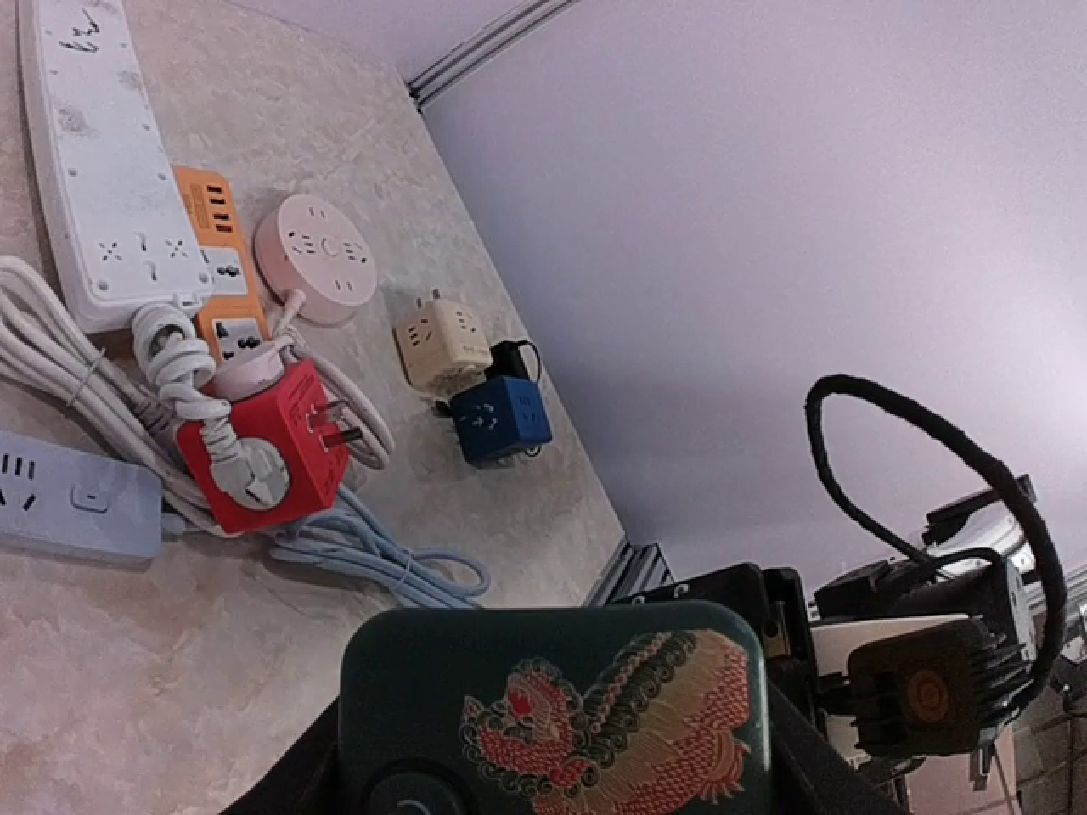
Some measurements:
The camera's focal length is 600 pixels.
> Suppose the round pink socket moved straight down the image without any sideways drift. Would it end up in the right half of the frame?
No.
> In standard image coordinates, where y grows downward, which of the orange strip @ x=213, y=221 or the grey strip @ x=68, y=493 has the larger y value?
The grey strip.
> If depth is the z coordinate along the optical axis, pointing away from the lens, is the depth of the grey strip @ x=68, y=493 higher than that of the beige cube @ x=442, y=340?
No.
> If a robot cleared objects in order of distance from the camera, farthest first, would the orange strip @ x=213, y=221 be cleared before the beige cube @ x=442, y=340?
No.
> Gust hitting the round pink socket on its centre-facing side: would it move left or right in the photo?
Left.
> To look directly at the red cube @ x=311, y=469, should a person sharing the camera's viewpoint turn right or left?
Left.
